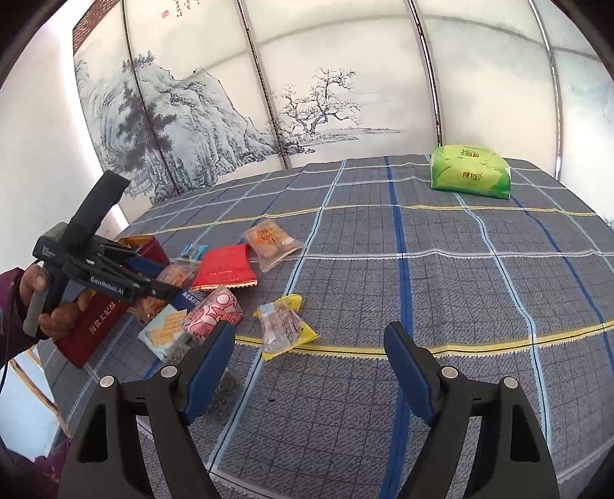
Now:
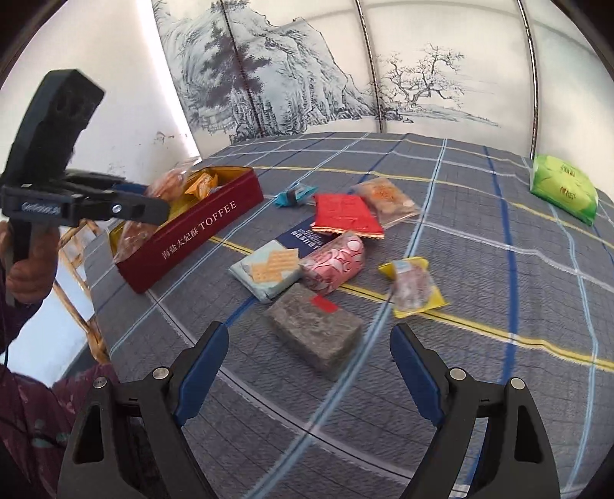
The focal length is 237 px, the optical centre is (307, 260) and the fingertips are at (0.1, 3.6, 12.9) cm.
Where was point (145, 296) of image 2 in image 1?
[84, 369]
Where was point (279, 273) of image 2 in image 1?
[172, 335]
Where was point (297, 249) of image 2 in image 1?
[186, 309]
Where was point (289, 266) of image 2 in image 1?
[180, 327]
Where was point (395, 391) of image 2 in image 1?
[277, 428]
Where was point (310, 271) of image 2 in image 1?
[188, 330]
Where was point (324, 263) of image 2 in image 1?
[197, 321]
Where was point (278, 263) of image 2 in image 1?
[171, 326]
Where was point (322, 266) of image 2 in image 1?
[196, 324]
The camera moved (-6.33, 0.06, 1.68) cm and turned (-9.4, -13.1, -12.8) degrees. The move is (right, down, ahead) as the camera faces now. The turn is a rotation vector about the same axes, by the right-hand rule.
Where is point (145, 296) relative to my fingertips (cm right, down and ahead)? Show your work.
In image 1: (84, 369)
Lens distortion: too large to triangulate
Depth ~ 23.6 cm
Right of the camera ~ -19.7 cm
Down from the camera ~ 4.4 cm
Offset = (right, down, depth) - fingertips = (-19.7, 4.4, 23.6) - (0.1, 3.6, 12.9) = (-19.8, 0.8, 10.7) cm
Between the fingers? no
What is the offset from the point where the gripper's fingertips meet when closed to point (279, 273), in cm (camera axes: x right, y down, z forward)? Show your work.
In image 1: (172, 335)
Lens distortion: too large to triangulate
Depth ~ 19.7 cm
Right of the camera = (x - centre x) * depth / focal length = (279 - 307) * 19.7 / 237 = -2.3 cm
Down from the camera = (y - centre y) * depth / focal length = (273 - 260) * 19.7 / 237 = 1.1 cm
Offset = (right, down, depth) - fingertips = (-2.3, 1.1, 19.7) - (0.1, 3.6, 12.9) = (-2.4, -2.5, 6.8) cm
Between the fingers? no
